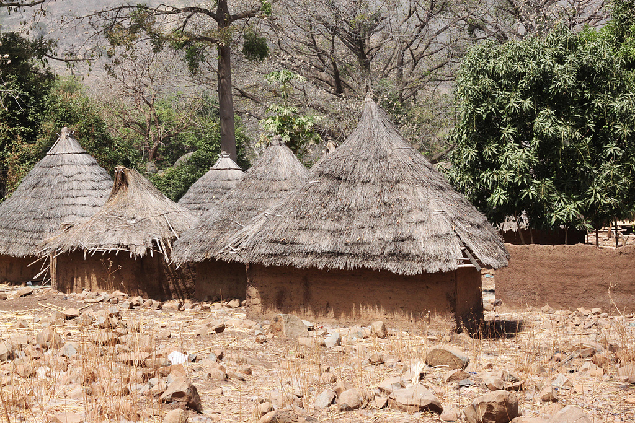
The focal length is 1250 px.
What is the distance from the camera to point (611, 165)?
2331 centimetres

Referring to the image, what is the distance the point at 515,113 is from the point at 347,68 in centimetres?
2424

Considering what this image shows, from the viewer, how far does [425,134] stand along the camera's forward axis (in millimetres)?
44844

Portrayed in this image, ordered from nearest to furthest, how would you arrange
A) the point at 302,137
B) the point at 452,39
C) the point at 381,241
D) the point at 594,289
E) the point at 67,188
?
the point at 381,241 → the point at 594,289 → the point at 67,188 → the point at 302,137 → the point at 452,39

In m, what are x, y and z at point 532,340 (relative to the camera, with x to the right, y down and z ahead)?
(3.04, 1.82, 17.66)

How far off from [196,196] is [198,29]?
14691 mm

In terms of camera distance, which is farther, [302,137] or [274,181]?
[302,137]

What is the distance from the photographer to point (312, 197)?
65.4 ft

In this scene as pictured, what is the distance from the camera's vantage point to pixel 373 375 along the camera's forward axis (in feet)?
43.4

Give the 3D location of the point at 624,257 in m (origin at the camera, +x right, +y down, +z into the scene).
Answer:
(5.28, 0.79, 21.48)

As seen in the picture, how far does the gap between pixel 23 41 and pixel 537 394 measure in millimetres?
31994

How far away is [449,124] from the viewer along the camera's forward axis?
44.4 meters

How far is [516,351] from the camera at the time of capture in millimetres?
14820

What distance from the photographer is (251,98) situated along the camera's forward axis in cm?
4912

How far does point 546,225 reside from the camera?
24.5 m

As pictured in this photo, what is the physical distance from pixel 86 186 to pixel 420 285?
1581 centimetres

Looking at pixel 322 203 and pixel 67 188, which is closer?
pixel 322 203

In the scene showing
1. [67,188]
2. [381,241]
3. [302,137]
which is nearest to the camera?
[381,241]

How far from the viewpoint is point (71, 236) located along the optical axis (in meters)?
25.3

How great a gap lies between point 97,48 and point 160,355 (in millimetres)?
27073

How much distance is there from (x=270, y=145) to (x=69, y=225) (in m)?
4.83

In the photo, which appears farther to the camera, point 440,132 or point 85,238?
point 440,132

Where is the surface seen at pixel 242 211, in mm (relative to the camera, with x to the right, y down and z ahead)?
(-1455, 0, 24328)
